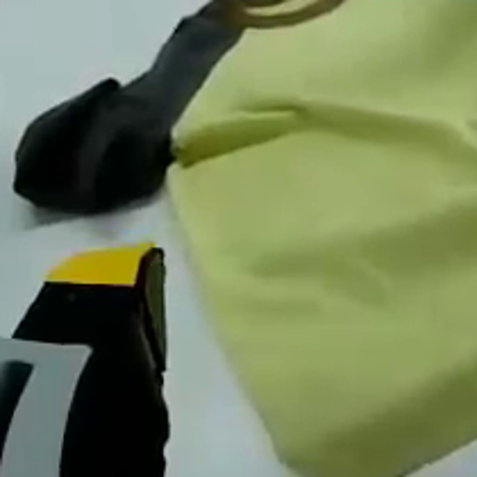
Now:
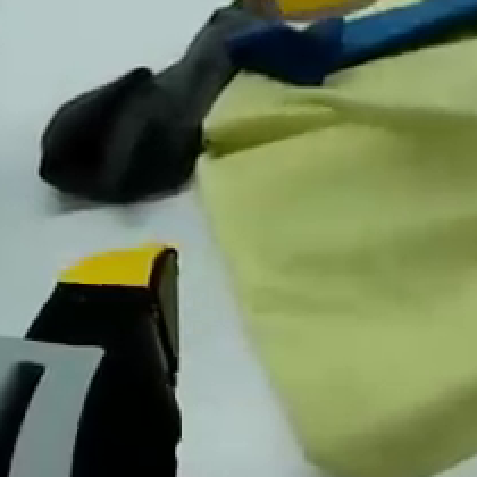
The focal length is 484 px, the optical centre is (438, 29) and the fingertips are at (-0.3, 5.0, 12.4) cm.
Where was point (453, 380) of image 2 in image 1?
[421, 378]
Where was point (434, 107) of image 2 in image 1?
[397, 109]
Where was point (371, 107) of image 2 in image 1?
[335, 112]
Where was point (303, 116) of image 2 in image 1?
[267, 124]
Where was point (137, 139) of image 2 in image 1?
[107, 151]
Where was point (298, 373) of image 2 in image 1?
[270, 376]
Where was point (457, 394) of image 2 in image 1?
[426, 392]
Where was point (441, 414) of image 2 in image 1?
[412, 413]
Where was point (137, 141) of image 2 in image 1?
[107, 153]
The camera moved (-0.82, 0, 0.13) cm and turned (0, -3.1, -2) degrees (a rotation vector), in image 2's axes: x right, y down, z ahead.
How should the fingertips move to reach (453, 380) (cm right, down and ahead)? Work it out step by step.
In image 1: (421, 378)
Lens distortion: too large to triangulate
Depth ≈ 14.3 cm
Right of the camera ≈ 0.5 cm
Down from the camera ≈ 12.9 cm
From the fingertips = (right, down, depth) − fingertips = (0.5, 12.9, 14.3) − (-0.3, 5.0, 12.4) = (0.8, 7.9, 1.9) cm
Between the fingers? no
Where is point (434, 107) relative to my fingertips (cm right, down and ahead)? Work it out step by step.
In image 1: (397, 109)
Lens distortion: too large to triangulate
Depth ≈ 29.2 cm
Right of the camera = (x − centre x) × depth ÷ focal length = (434 − 438) × 29.2 ÷ 484 = -0.2 cm
Down from the camera = (y − centre y) × depth ÷ focal length = (107 − 29) × 29.2 ÷ 484 = 4.7 cm
From the fingertips = (right, down, depth) − fingertips = (-0.2, 4.7, 29.2) − (-0.3, 5.0, 12.4) = (0.1, -0.3, 16.8) cm
Between the fingers? no
